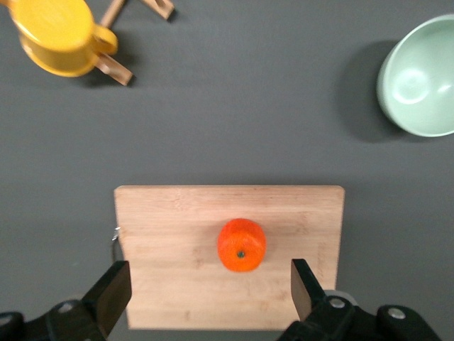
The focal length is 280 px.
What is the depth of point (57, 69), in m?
0.309
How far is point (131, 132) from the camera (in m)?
0.390
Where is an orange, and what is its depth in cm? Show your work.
Position in the image: (241, 245)
Endpoints: (241, 219), (241, 271)
Size in pixels = 271 − 219 = 52 px
Real size ≈ 7.0 cm
Depth = focal length × real size ÷ size in pixels = 280 × 7.0 ÷ 52 = 37.7 cm
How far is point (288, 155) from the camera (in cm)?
39.5
